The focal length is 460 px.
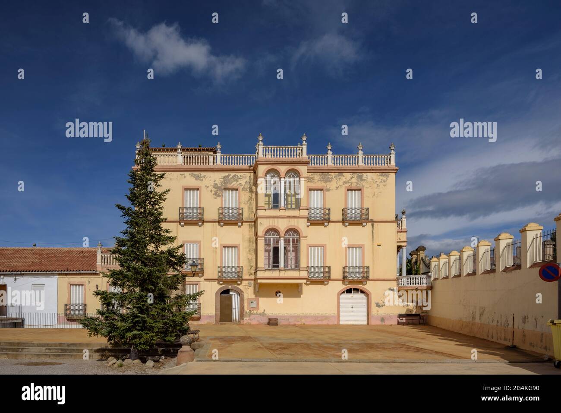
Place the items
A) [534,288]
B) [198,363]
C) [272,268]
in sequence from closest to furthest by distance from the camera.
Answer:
1. [198,363]
2. [534,288]
3. [272,268]

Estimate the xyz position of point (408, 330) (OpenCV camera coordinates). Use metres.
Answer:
(7.58, 7.38, 27.27)

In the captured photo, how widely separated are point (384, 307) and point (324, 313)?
4176mm

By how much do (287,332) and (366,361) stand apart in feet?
36.3

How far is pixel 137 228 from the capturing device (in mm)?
17531

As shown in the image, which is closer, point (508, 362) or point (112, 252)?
point (508, 362)

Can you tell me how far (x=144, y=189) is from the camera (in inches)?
710

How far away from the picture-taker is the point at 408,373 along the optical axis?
12633mm

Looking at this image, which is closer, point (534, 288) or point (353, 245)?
point (534, 288)

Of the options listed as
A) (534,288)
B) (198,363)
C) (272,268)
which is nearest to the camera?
(198,363)

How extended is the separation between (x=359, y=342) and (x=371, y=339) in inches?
57.5

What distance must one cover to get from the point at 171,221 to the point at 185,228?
1.14 m

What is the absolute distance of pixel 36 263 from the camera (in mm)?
31578

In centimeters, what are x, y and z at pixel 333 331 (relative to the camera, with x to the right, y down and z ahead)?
(304, 720, 2641)

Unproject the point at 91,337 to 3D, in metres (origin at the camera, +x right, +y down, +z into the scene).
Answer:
(-8.96, 6.21, 21.73)

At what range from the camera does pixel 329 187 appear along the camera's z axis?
105 ft

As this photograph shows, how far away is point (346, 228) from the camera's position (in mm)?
31891

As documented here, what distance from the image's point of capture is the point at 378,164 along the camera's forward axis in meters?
32.4

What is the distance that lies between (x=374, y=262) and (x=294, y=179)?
26.2 ft

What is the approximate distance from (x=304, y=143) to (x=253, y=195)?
198 inches

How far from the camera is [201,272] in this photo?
31219 mm

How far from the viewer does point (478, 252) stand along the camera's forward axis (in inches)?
896
